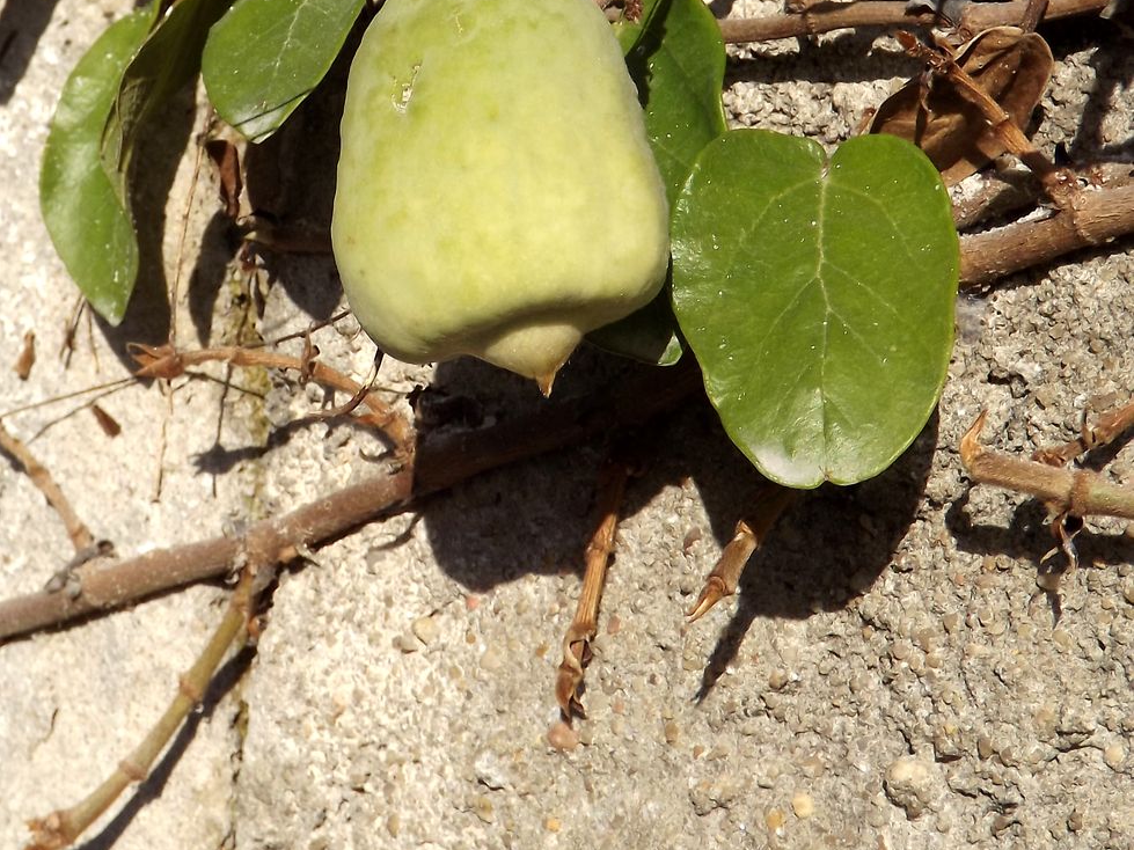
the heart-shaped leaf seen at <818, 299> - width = 3.6 centimeters
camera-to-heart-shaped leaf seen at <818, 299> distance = 30.1 centimeters
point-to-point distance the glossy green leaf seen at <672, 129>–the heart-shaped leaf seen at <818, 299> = 3.2 centimeters
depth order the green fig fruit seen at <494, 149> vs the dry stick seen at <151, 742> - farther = the dry stick
